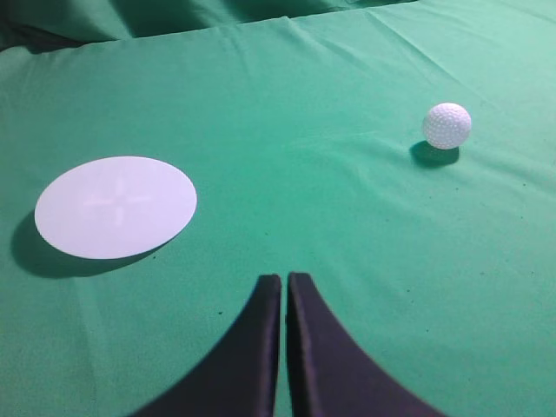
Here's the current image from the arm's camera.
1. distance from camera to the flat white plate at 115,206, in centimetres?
33.6 centimetres.
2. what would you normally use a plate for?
serving or holding food
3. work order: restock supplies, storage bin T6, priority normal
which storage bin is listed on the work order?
T6
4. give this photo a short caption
tabletop seen from a gripper camera
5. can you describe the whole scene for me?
a green cloth covers a surface, with a flat white round plate on the left and a small white dimpled ball toward the upper right. two dark, blurry gripper fingers poke in from the bottom of the frame.
